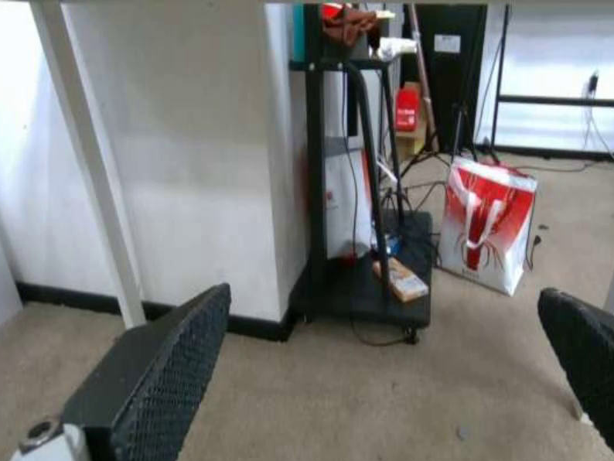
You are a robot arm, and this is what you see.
Looking at the bag at column 489, row 199, how wide is it?
11.1 inches
The bag at column 489, row 199 is how far from the camera?
47.8 inches
